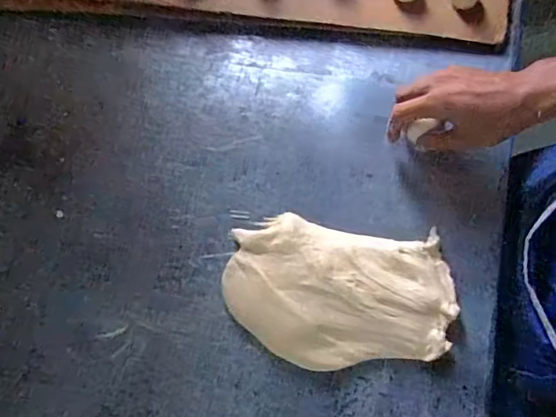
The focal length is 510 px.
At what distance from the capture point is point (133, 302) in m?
0.545

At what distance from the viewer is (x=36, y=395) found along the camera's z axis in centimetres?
53.8

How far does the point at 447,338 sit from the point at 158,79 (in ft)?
1.368

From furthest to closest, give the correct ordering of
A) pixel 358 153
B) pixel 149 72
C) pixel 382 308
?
pixel 149 72 → pixel 358 153 → pixel 382 308

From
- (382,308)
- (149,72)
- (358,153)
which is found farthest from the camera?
(149,72)

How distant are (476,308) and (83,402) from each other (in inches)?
15.56

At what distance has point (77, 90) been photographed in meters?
0.595

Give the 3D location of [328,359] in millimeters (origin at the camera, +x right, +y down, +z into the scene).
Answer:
(51, 146, 498)

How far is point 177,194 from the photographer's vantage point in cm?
56.3

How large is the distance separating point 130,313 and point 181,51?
29.3 centimetres

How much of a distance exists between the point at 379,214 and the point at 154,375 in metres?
0.276

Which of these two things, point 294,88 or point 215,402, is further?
point 294,88

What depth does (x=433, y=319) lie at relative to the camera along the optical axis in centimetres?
48.6

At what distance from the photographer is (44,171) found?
0.578 metres

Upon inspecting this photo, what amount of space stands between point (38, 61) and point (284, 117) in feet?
0.944

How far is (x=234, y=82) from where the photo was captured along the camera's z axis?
58.0cm

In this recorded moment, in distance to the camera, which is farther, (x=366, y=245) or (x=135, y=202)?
(x=135, y=202)

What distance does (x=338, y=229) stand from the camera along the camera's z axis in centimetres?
54.2

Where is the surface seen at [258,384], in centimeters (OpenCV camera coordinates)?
(-1.7, 17.0, 51.1)

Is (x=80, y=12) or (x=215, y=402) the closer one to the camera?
(x=215, y=402)

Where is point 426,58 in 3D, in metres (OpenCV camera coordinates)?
(0.171, -0.173, 0.565)

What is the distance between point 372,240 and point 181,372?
0.228 metres

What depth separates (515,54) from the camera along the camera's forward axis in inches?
21.57
